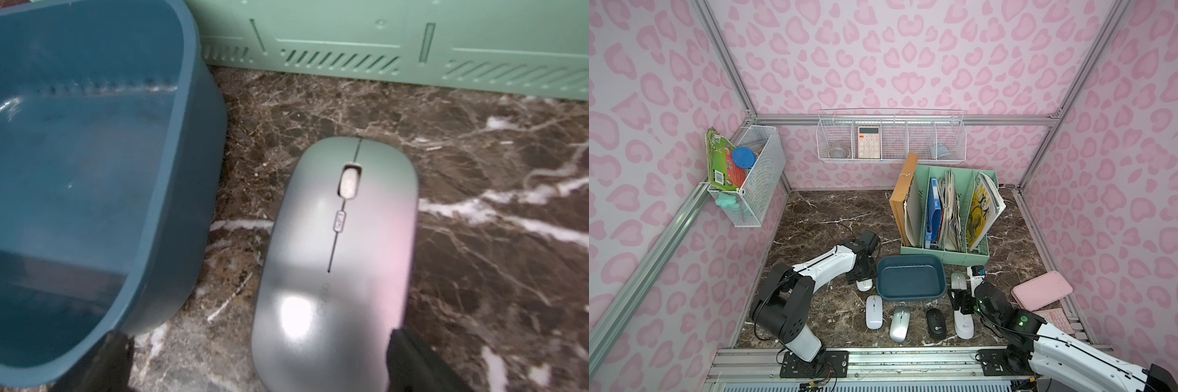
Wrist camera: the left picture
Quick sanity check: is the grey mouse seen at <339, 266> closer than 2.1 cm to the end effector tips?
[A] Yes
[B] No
B
